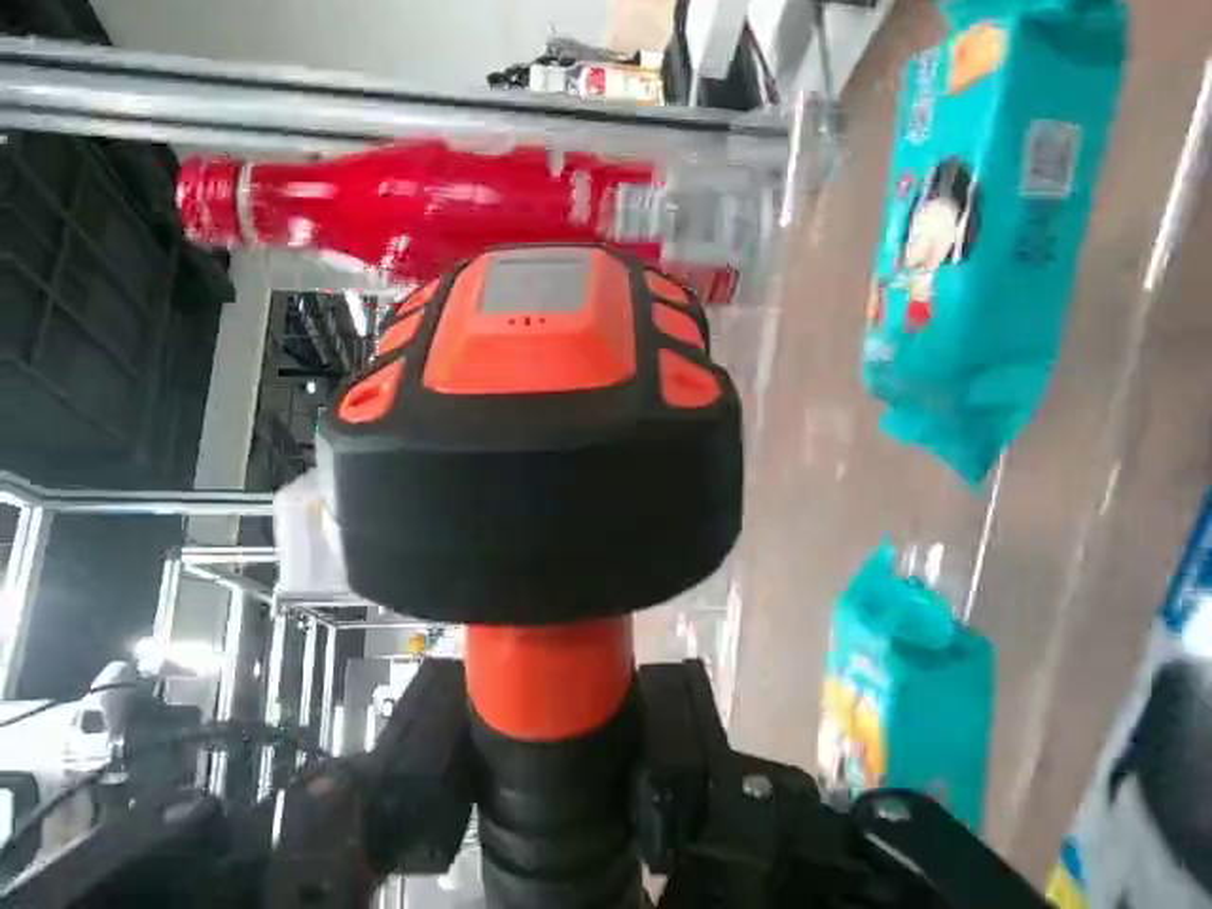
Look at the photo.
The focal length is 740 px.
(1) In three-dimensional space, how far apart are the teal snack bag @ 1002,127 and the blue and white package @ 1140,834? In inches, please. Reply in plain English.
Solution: My estimate is 6.6 inches.
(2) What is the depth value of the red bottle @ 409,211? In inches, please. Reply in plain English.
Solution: Roughly 9.1 inches from the viewpoint.
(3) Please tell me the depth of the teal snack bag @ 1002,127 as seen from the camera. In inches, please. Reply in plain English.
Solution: 6.6 inches, roughly.
